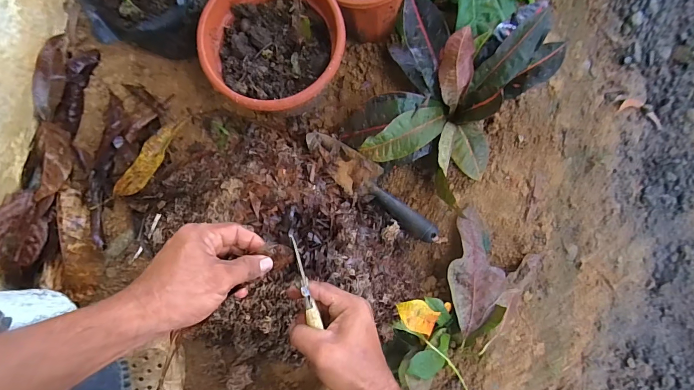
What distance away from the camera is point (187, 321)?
0.277m

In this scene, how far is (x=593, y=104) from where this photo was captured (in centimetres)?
71.2

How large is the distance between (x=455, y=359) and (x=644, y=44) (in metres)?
0.757

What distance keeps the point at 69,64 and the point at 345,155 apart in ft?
1.556

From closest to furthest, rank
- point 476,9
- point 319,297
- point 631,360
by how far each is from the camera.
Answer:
1. point 319,297
2. point 476,9
3. point 631,360

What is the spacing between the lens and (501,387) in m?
0.609

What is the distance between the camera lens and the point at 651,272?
2.424 feet

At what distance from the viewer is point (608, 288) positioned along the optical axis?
0.721m

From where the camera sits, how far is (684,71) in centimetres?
75.6

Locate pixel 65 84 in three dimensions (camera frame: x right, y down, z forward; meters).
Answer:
(-0.450, -0.176, 0.578)

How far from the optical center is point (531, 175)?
0.659 m

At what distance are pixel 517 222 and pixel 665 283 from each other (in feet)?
1.271

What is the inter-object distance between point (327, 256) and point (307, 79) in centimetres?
25.5

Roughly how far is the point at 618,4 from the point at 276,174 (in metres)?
0.799

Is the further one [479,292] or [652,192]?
[652,192]

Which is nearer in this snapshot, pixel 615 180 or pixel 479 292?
pixel 479 292

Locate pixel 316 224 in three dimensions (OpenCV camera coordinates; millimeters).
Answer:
(-45, 43, 520)

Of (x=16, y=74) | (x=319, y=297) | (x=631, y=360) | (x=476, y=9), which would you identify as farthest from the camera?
(x=631, y=360)

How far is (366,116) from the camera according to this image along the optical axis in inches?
22.74

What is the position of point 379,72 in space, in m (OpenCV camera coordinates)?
(0.056, -0.212, 0.625)

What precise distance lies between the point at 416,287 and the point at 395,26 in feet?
1.460

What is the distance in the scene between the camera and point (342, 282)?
0.516 metres

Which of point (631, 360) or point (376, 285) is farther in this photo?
point (631, 360)
